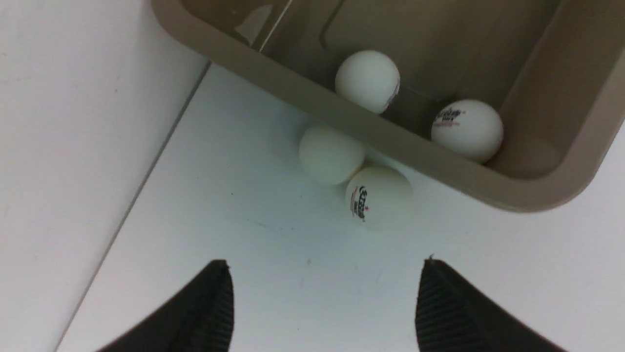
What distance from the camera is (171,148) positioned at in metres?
0.295

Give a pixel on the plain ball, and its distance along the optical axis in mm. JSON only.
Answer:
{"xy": [329, 154], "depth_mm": 254}

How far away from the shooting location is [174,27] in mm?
219

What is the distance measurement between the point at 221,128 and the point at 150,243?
0.285ft

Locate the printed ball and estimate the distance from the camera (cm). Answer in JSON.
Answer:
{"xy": [380, 195], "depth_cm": 24.5}

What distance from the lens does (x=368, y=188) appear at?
0.247m

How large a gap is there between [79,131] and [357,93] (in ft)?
0.511

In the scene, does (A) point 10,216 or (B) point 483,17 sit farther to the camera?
(B) point 483,17

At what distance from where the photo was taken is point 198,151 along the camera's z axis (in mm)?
294

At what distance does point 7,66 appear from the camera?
184mm

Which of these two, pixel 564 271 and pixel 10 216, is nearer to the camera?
pixel 10 216

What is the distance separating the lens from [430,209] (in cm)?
27.9

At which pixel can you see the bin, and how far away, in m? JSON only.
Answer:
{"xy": [273, 81], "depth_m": 0.207}

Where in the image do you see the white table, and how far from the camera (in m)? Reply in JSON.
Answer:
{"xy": [243, 230], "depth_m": 0.282}

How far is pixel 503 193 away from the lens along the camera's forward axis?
185mm

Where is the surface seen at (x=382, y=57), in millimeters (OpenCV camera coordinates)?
(41, -75, 268)

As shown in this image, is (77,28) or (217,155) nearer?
(77,28)

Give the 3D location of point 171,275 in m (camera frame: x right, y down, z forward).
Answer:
(-0.089, 0.059, 0.276)

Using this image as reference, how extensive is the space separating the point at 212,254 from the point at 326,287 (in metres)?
0.075

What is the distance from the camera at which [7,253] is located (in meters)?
0.230

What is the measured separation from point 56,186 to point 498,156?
0.788 feet
